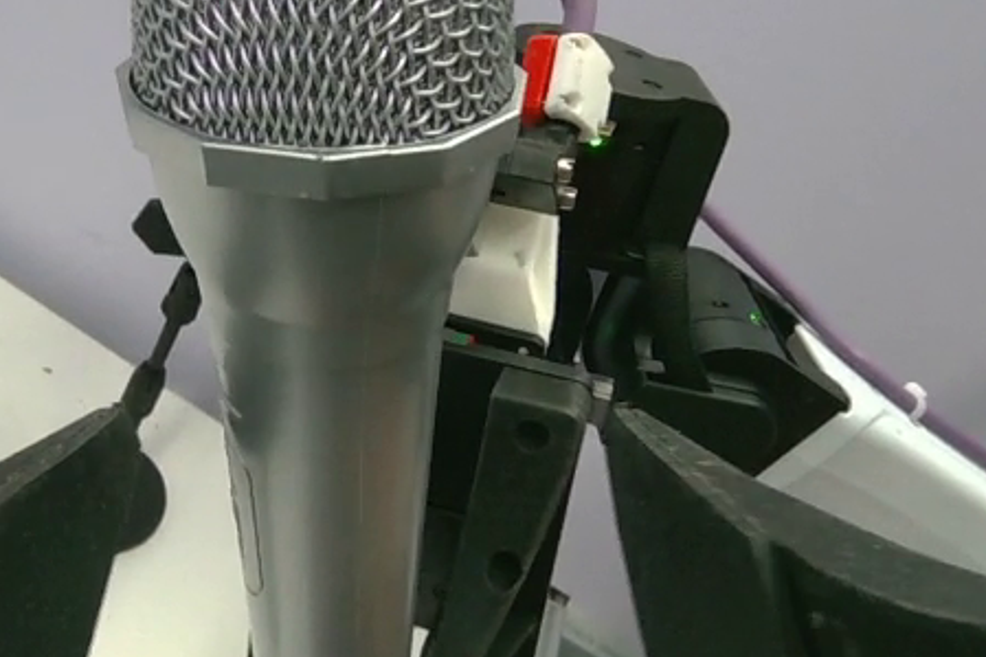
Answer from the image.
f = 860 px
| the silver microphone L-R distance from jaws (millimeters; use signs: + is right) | -4 |
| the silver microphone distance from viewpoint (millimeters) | 99 |
